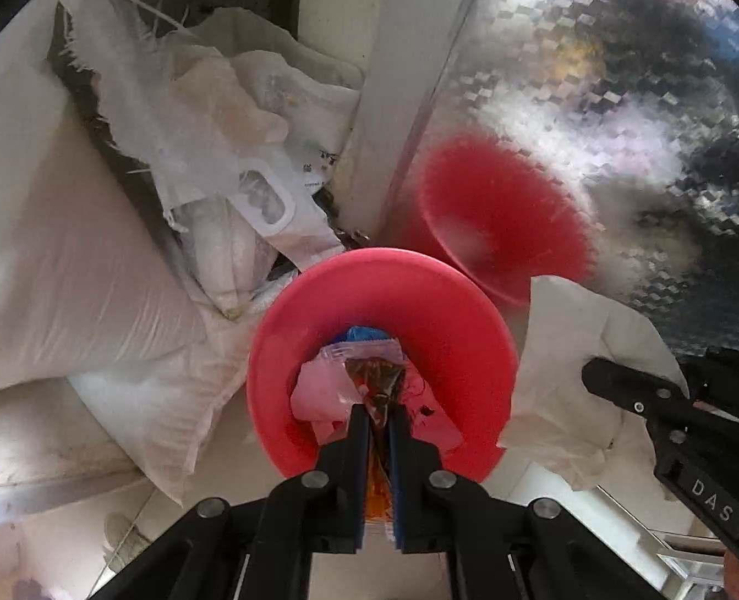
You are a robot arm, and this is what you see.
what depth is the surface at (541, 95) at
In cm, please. 12.8 cm, roughly.
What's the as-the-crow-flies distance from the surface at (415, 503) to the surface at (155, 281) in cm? approx 25.5 cm
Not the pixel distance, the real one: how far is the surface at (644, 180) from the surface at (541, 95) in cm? 6.7 cm or so.
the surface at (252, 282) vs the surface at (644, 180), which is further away The surface at (252, 282) lies farther out.
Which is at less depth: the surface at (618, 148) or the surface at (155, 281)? The surface at (618, 148), by the look of it.
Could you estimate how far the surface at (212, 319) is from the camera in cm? It's about 31.3 cm away.
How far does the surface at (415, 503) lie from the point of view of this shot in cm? It's about 7.0 cm away.
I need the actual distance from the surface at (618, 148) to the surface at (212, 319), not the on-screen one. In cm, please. That's roughly 35.4 cm.
